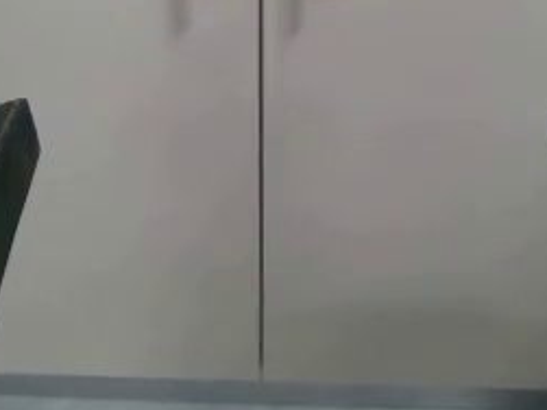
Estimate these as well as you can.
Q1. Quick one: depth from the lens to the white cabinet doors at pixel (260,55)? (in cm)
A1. Around 52.5 cm

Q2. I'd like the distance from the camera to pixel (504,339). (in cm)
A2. Around 72.7 cm

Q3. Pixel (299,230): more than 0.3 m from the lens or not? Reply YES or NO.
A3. YES

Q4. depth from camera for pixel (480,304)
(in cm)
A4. Around 69.5 cm

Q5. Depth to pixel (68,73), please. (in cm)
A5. Around 53.1 cm

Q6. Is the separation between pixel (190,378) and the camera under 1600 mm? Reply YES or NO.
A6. YES

